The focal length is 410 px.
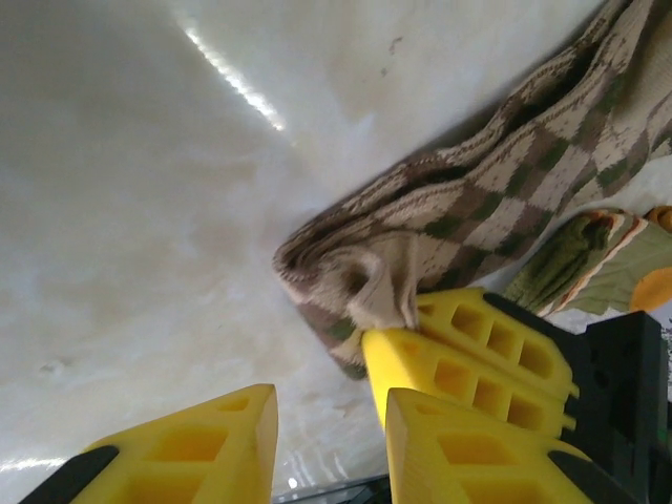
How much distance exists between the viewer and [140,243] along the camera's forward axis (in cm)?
8.6

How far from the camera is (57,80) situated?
2.38 inches

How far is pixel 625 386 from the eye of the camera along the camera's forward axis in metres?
0.135

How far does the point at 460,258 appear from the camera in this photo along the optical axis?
14.9 cm

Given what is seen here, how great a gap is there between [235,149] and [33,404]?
0.080 metres

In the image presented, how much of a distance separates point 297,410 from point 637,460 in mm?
126

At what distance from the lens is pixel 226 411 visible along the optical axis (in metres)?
0.076

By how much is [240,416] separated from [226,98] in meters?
0.058

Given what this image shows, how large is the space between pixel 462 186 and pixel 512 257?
0.067 meters

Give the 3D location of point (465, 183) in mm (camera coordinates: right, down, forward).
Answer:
(38, -20, 116)

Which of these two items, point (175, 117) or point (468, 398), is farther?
point (468, 398)

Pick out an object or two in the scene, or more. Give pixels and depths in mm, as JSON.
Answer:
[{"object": "green sock", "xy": [588, 263], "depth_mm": 198}]

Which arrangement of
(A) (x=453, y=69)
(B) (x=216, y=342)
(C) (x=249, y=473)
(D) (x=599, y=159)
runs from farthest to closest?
(D) (x=599, y=159) → (B) (x=216, y=342) → (A) (x=453, y=69) → (C) (x=249, y=473)

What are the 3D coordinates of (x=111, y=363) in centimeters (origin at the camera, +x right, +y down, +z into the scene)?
(-5.6, 2.8, 10.5)

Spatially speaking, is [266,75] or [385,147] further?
[385,147]

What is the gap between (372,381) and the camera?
14.6 cm

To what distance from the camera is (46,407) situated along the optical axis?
0.339ft

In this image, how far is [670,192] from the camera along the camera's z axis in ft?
0.953
